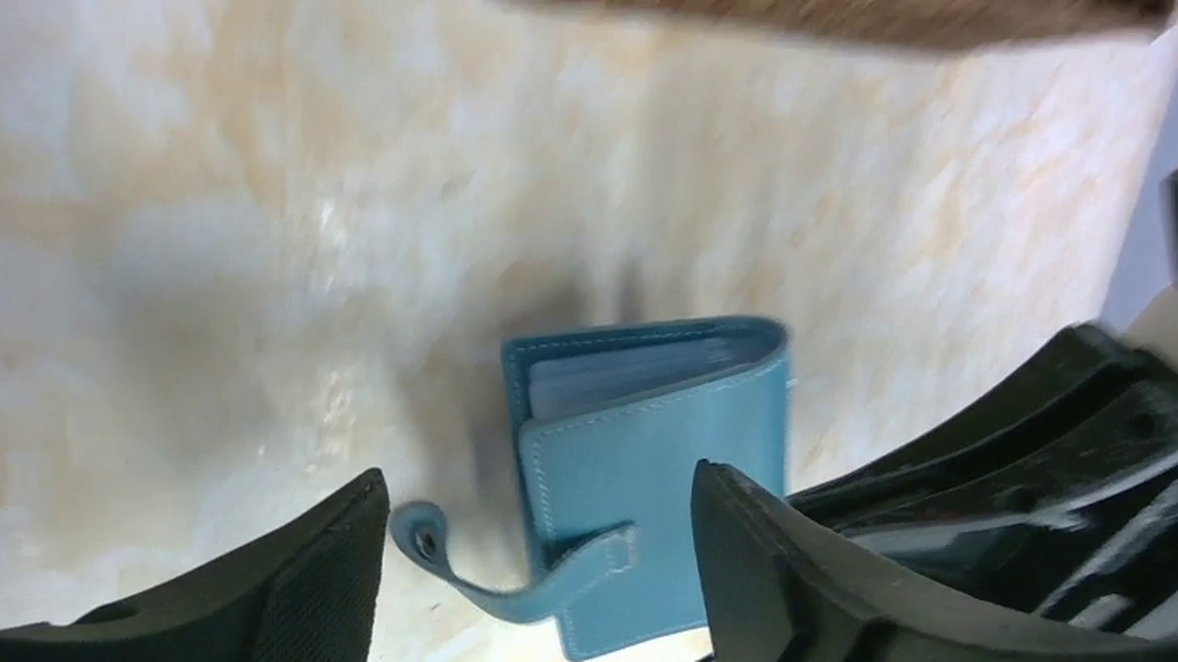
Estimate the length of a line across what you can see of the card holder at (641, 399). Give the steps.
Actual size: about 9.6 cm
Opposite edges: (516, 622), (699, 319)
Size in the image = sqrt((699 - 516)^2 + (622 - 319)^2) = 354 px
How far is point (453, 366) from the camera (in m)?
0.193
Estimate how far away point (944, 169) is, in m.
0.352
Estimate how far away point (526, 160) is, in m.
0.189
